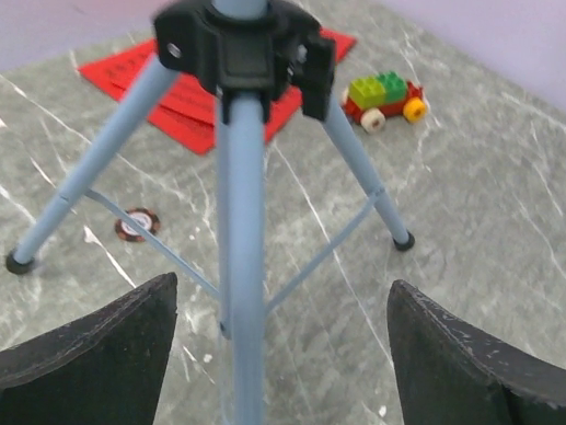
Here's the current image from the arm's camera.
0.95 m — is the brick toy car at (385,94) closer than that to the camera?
yes
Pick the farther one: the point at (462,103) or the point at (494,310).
the point at (462,103)
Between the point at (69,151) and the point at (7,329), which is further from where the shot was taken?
the point at (69,151)
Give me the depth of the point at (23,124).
0.524 m
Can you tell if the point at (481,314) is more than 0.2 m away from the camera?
yes
